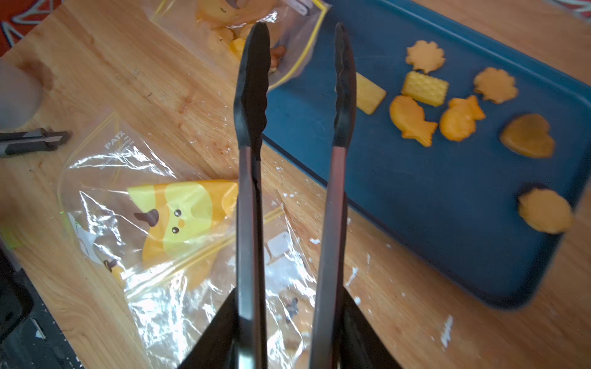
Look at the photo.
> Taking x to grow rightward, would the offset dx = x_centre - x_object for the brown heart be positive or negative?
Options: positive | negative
negative
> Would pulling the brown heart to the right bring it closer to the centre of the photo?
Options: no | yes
no
